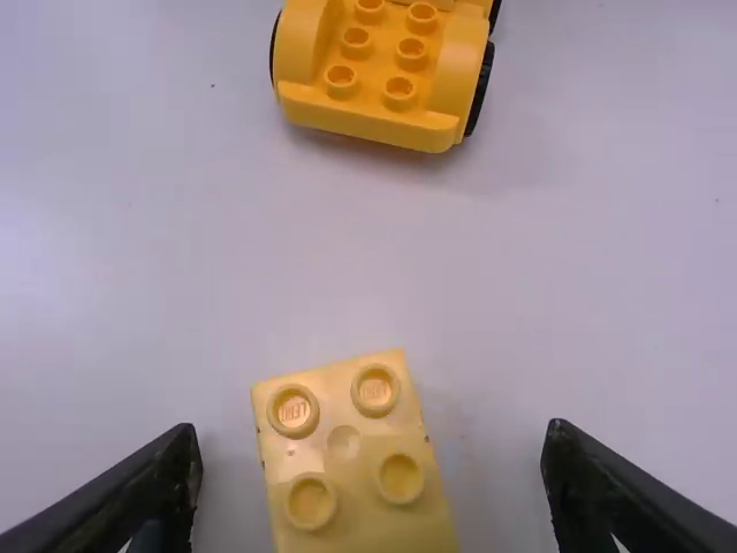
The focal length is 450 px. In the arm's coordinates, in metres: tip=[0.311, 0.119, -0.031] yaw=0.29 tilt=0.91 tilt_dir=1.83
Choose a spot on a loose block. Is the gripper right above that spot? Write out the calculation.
Loose block: pixel (355, 460)
Going straight down, the gripper lands at: (373, 447)
Error right in the picture ≈ -0.003 m
Error up in the picture ≈ -0.004 m
Picture right, in the arm's axes = (cos(yaw), sin(yaw)) = (cos(0.29), sin(0.29)) = (0.958, 0.286)
Picture up, in the arm's axes = (-sin(yaw), cos(yaw)) = (-0.286, 0.958)
Move = error right × picture right + error up × picture up = -0.003 × (0.958, 0.286) + (-0.004) × (-0.286, 0.958) = (-0.002, -0.005) m
Target = tip + move = (0.311, 0.119) + (-0.002, -0.005) = (0.309, 0.114) m
Length of the move = √((-0.002)² + (-0.005)²) = 0.005 m
Lined up (within 0.02 m)? 0.005 < 0.02, so yes
